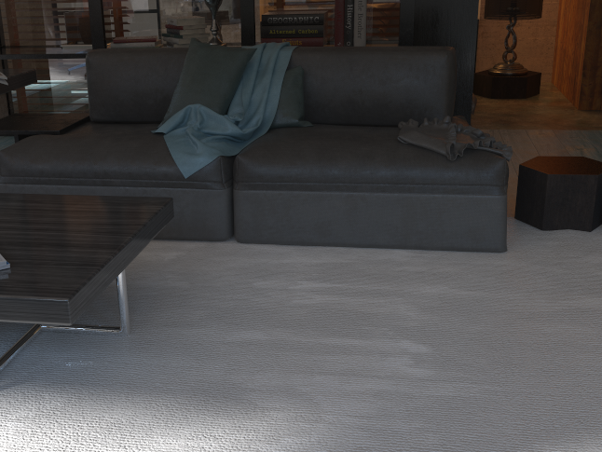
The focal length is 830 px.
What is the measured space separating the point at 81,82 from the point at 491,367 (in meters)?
4.38

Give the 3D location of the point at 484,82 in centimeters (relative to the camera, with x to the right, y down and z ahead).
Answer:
(198, -156, 931)

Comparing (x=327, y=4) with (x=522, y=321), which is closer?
(x=522, y=321)

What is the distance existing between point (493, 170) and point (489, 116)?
539cm

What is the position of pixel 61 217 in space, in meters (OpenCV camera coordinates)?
(-0.75, -0.03, 2.56)

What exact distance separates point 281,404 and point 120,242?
66 cm

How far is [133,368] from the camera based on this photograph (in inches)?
88.2

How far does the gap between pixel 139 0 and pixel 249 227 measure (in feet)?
9.78

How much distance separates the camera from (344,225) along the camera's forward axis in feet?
10.4

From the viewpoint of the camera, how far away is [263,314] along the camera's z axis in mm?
2599

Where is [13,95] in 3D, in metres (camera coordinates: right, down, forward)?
(-2.09, -0.95, 5.95)

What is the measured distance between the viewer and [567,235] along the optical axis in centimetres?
331

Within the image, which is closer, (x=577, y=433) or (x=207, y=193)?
(x=577, y=433)

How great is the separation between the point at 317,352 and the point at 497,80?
7357 mm

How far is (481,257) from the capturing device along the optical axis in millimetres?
3090

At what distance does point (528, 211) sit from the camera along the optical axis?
3.45 meters

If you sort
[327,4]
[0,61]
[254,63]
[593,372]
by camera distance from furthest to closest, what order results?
[0,61] → [327,4] → [254,63] → [593,372]

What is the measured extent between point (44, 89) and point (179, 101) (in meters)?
2.78

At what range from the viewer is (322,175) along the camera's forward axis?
3139 millimetres

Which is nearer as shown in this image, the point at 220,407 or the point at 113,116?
the point at 220,407

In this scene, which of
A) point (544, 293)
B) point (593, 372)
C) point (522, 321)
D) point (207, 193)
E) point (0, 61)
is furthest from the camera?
point (0, 61)

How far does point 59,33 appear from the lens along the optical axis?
577cm

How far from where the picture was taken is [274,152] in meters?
3.20
